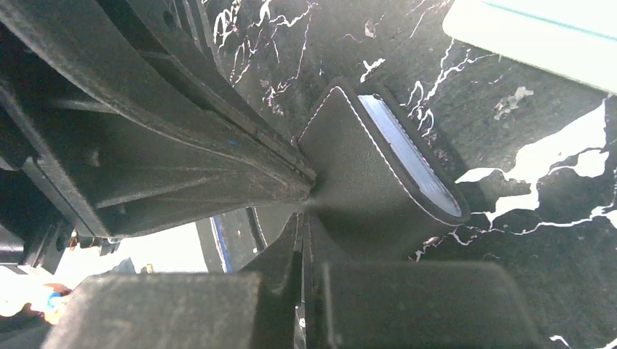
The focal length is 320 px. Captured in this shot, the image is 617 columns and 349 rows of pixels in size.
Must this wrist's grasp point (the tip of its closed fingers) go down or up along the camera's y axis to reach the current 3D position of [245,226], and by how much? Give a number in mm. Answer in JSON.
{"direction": "down", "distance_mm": 23}

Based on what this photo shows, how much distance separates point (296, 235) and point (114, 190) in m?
0.062

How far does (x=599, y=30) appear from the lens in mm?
81

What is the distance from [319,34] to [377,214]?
0.110 meters

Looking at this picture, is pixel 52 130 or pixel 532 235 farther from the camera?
pixel 532 235

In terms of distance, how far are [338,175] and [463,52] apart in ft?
0.217

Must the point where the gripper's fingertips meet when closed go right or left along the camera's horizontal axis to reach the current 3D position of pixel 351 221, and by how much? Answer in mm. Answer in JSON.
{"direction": "right", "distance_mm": 19}

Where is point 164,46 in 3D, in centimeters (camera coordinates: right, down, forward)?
(-4.2, -3.8, 9.1)

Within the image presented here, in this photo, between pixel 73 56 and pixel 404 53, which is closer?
pixel 73 56

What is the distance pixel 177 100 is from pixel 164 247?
18.47 inches

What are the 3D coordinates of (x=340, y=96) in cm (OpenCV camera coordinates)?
(1.3, -3.3, 13.0)

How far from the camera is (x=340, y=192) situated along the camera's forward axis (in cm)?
13.4

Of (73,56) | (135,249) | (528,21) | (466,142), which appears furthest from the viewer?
(135,249)

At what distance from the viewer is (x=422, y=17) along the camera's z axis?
0.126 metres

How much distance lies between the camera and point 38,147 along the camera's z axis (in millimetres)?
75

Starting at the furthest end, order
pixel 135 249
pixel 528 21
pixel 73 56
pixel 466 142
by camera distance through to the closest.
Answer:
pixel 135 249, pixel 466 142, pixel 528 21, pixel 73 56

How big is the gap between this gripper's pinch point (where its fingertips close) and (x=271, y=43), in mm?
128

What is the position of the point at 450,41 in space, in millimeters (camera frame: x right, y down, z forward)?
(54, -52, 119)

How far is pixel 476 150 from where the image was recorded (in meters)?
0.116

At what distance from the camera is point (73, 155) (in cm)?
8.5

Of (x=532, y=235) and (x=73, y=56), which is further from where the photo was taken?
(x=532, y=235)

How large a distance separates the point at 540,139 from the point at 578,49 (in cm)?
2.7

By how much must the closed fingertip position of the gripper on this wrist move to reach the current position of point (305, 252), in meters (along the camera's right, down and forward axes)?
(0.001, 0.003, -0.056)

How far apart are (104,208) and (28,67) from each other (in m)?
0.053

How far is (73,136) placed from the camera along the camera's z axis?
0.084 m

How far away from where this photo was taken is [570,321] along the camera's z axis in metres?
0.099

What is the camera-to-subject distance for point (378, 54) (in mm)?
145
